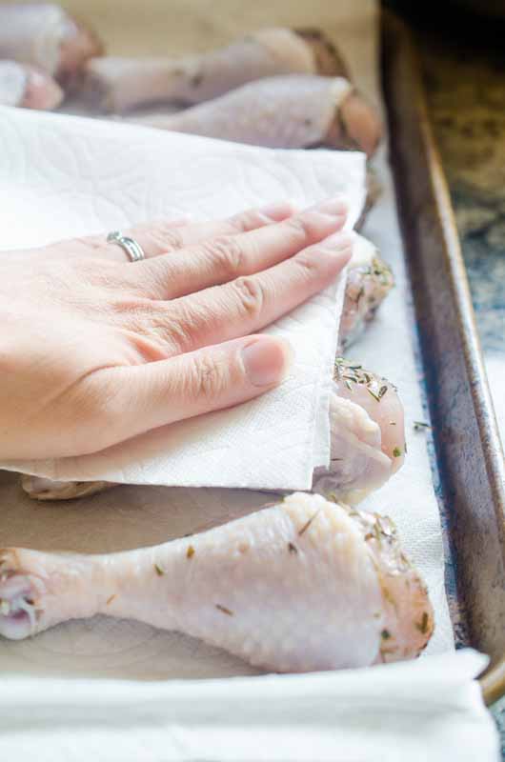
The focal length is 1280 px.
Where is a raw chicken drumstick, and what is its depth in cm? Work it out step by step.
Pixel: (350, 441)
Endpoints: (30, 495), (401, 424)
Apparent size = sqrt((401 - 30)**2 + (495 - 424)**2) = 378 px
True size ~ 13.0 cm
Distance from the camera = focal length * true size / apparent size = 1280 * 13.0 / 378 = 44.0 cm
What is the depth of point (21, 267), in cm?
45.6
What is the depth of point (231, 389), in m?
0.429
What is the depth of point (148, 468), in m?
0.418
